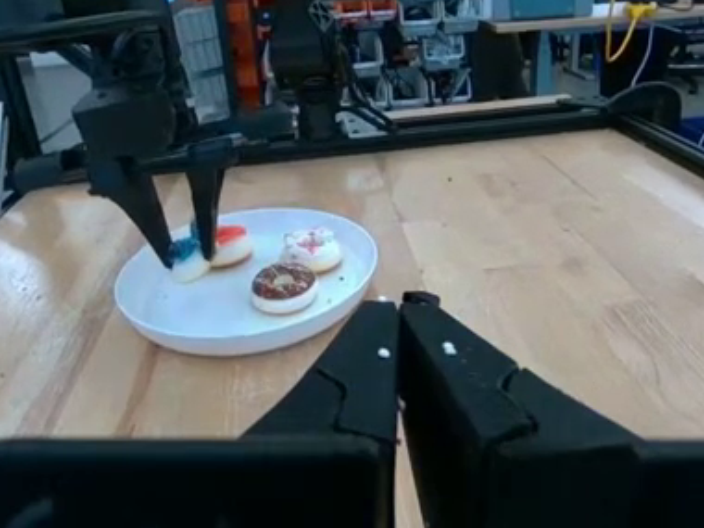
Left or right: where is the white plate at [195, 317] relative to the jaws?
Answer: Left.
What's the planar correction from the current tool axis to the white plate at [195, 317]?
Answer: Left by 11.1 cm, down by 16.4 cm.
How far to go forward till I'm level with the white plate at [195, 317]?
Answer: 27.4 cm.
